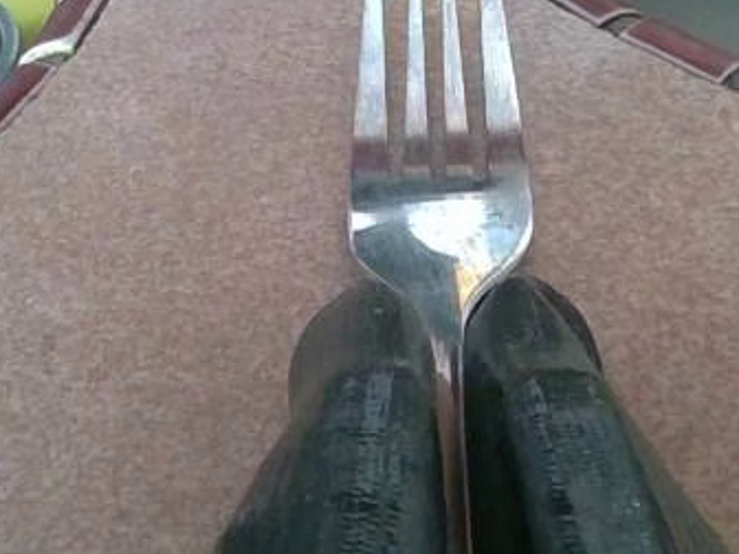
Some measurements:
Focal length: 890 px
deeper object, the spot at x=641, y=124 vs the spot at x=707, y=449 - the spot at x=641, y=124
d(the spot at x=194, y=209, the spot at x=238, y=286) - 16 millimetres
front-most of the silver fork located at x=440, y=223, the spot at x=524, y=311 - the spot at x=524, y=311
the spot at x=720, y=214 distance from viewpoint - 118 millimetres
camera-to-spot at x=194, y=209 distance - 126 millimetres
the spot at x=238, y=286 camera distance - 117 millimetres
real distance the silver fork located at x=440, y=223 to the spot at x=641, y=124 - 33 millimetres
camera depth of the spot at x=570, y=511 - 63 millimetres
